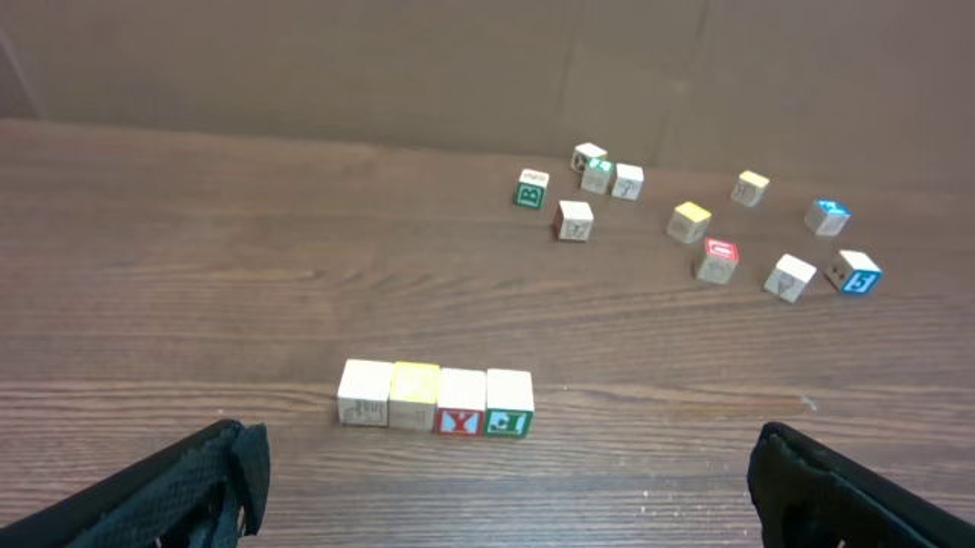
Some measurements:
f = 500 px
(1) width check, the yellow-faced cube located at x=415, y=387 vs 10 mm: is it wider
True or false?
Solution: true
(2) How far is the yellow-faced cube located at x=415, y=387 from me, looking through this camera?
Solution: approx. 309 mm
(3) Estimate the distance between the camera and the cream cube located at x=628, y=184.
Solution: approx. 580 mm
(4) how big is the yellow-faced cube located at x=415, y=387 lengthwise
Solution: approx. 41 mm
